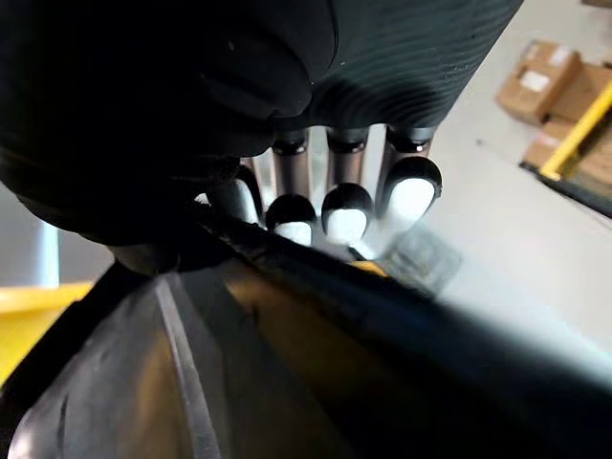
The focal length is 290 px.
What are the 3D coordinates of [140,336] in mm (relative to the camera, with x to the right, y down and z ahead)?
(-38, 22, 69)

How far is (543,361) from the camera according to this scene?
64mm

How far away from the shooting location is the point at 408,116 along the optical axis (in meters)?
0.09

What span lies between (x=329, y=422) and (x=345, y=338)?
0.02m

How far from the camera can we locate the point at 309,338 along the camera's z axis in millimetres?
74

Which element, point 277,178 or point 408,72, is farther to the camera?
point 277,178

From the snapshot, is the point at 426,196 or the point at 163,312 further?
the point at 426,196

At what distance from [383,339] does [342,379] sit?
0.53 inches

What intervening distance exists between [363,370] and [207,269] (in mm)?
45

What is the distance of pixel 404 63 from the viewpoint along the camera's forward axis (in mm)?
70

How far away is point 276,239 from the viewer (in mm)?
69

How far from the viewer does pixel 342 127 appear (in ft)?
0.31

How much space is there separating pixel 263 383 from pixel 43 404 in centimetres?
9.6

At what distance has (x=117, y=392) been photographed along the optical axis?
0.07m

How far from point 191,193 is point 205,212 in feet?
0.04

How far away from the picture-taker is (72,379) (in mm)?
94

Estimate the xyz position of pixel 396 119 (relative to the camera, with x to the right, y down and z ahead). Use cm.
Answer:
(3.2, -4.0, 9.5)

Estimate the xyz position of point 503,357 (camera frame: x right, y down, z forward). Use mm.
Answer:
(45, 25, 64)

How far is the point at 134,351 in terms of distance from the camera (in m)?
0.07

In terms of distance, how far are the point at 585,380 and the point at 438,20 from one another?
0.270 feet

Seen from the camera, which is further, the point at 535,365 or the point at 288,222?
the point at 288,222
